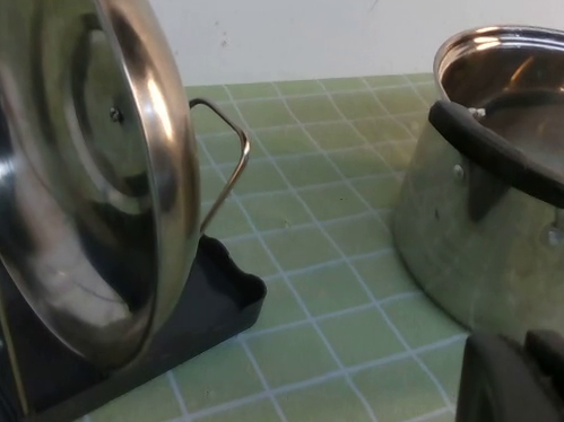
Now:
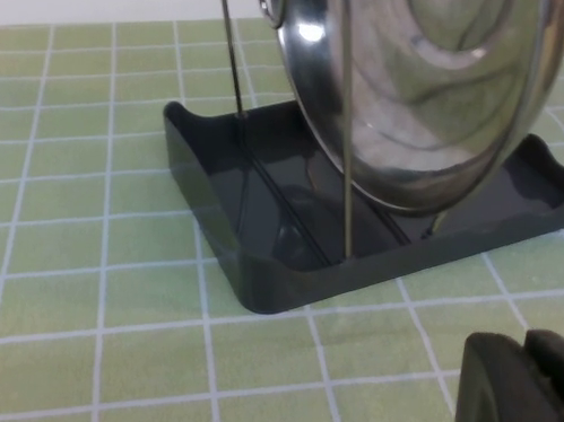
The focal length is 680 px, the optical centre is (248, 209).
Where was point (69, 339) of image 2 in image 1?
out of view
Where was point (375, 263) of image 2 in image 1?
[58, 411]
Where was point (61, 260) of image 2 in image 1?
out of view
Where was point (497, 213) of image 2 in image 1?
[185, 322]
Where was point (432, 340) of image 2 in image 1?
out of view
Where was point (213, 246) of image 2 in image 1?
out of view
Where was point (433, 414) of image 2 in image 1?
out of view
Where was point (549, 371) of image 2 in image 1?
on the gripper
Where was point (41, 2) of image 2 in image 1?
out of view
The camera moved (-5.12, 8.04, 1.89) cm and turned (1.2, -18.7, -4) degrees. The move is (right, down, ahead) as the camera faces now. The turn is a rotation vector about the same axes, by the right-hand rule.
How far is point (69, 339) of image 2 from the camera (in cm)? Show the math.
Match in image 1: out of view, so can't triangulate
Depth by eye ≈ 32.4 cm
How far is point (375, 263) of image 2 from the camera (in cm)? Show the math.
Match in image 1: (58, 411)
Lens distortion: small
Without the rotation = (58, 411) rotated by (-1.2, 18.7, 4) degrees = (271, 413)
Shift in y = 413 - 263 = 150 px
Pixels from centre = 413 - 209 = 204 px
Depth = (focal length × move down - pixels from centre × move ahead) / shift = (680 × 8.04 - 204 × 1.89) / 150 = (5467.2 - 385.56) / 150 = 5081.64 / 150 = 33.9 cm
